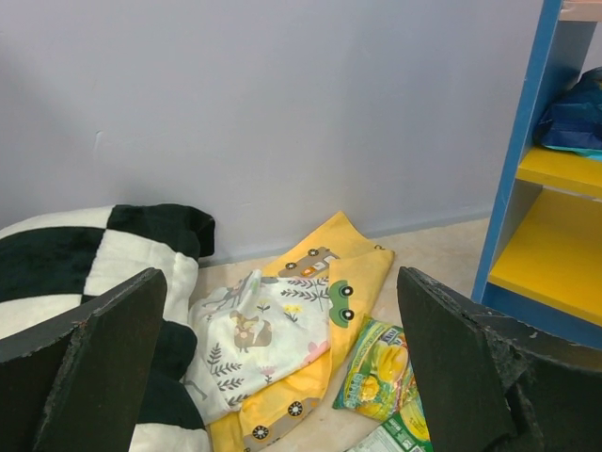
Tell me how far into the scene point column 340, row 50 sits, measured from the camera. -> roughly 22.9 inches
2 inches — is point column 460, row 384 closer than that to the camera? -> no
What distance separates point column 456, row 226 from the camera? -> roughly 29.4 inches
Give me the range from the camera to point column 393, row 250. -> roughly 27.0 inches
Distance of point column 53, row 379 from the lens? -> roughly 2.9 inches
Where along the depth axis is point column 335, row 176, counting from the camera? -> roughly 27.5 inches
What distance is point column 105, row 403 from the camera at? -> roughly 3.8 inches
